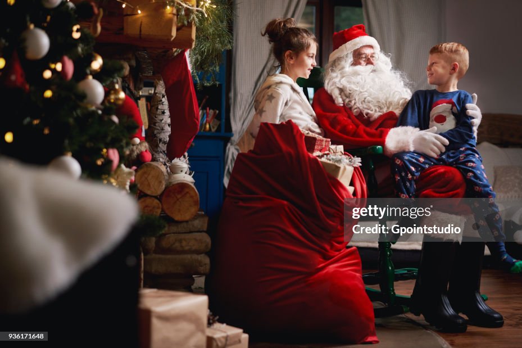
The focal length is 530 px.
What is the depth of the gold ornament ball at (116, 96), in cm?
158.5
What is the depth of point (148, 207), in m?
2.211
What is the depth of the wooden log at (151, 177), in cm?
219.9
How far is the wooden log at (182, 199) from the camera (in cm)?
223.8
